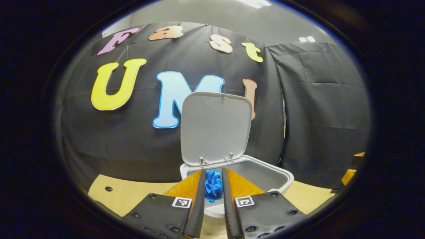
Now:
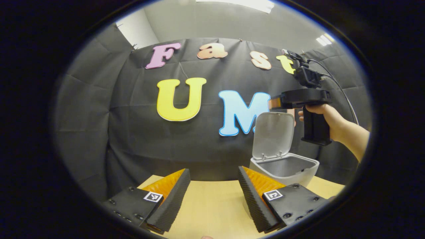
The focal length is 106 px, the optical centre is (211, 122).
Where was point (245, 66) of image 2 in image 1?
[199, 47]
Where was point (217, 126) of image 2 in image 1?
[152, 115]
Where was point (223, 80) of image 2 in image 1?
[168, 61]
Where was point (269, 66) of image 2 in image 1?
[229, 50]
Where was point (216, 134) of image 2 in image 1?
[150, 127]
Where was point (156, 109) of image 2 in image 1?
[91, 97]
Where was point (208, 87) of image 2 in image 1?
[147, 69]
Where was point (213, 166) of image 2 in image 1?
[152, 166]
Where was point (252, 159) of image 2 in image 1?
[183, 166]
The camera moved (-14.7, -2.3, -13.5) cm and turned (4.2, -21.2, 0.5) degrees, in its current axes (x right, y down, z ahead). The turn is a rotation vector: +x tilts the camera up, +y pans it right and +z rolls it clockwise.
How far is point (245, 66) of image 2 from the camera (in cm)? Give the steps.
In image 1: (199, 47)
Lens distortion: too large to triangulate
Estimated depth ≈ 69.7 cm
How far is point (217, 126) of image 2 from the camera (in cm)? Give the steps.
In image 1: (152, 115)
Lens distortion: too large to triangulate
Estimated depth ≈ 67.4 cm
